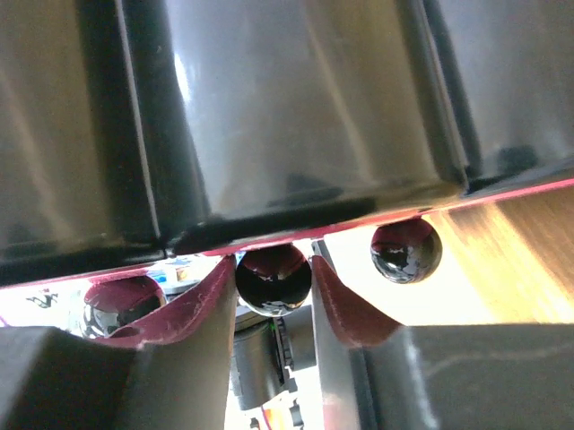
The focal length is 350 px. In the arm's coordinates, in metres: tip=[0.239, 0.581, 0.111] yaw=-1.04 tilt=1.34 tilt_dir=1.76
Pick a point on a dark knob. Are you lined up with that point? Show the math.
Dark knob: at (405, 246)
Going straight down, the gripper lands at: (457, 232)
Gap right in the picture ~ -0.009 m
Gap up in the picture ~ -0.011 m
Picture right, in the arm's axes = (cos(yaw), sin(yaw)) = (cos(-1.04), sin(-1.04)) = (0.506, -0.862)
Picture up, in the arm's axes = (-sin(yaw), cos(yaw)) = (0.862, 0.506)
Move = gap right * picture right + gap up * picture up = -0.009 * (0.506, -0.862) + (-0.011) * (0.862, 0.506) = (-0.014, 0.002) m
Target = tip + move = (0.239, 0.581) + (-0.014, 0.002) = (0.225, 0.583) m
Distance to move = sqrt((-0.014)**2 + 0.002**2) = 0.014 m
Lined up (within 0.02 m)? 0.014 < 0.02, so yes
